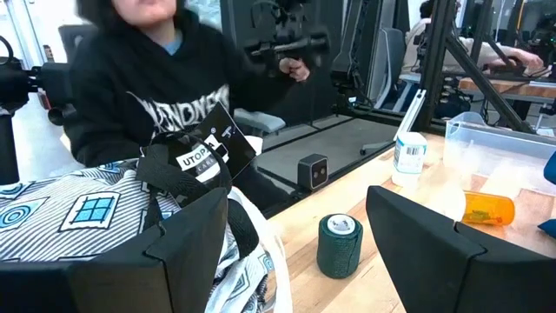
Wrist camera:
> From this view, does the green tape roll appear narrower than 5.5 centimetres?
yes
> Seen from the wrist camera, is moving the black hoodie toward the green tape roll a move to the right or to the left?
right
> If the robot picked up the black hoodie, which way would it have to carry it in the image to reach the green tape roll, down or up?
down
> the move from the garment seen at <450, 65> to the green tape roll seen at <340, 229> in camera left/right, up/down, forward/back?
left 34.8 centimetres, then down 28.9 centimetres, then back 37.7 centimetres
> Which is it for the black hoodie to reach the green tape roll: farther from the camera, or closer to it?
closer
